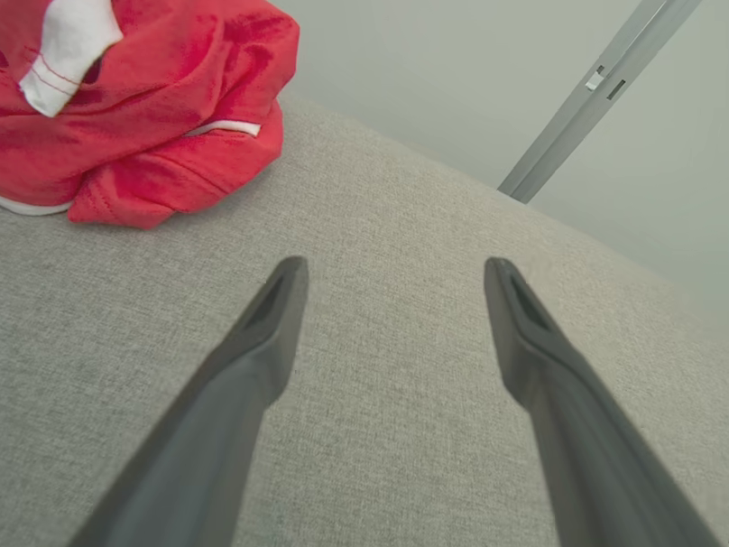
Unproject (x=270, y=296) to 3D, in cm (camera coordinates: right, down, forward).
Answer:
(-1.9, 0.5, 9.2)

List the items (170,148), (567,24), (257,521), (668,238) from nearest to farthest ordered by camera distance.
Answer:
(257,521)
(170,148)
(567,24)
(668,238)

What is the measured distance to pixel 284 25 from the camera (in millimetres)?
270

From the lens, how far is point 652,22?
0.593 m

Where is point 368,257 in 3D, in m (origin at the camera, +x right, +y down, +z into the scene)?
(0.003, -0.010, 0.277)

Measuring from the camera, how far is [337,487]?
0.183m

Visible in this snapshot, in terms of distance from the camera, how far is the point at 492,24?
0.612 metres

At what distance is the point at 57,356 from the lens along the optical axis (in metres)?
0.170

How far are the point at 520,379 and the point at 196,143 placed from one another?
7.80 inches

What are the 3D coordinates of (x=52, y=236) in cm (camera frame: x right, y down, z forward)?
(-14.1, -1.7, 20.0)

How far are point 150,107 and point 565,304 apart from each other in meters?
0.309

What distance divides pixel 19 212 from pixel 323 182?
0.175 meters

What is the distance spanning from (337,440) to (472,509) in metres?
0.069

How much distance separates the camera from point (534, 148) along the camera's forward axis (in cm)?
73.7

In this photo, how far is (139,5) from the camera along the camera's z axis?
0.634ft

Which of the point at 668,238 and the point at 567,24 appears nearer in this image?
the point at 567,24

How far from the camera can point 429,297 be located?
276mm

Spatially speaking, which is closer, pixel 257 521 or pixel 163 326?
pixel 257 521

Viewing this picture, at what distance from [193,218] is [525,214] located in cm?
34.3

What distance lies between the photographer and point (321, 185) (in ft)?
1.018

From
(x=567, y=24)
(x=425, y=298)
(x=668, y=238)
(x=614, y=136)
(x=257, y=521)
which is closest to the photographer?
(x=257, y=521)

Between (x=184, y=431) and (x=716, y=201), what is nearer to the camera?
(x=184, y=431)

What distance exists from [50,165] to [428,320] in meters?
0.203
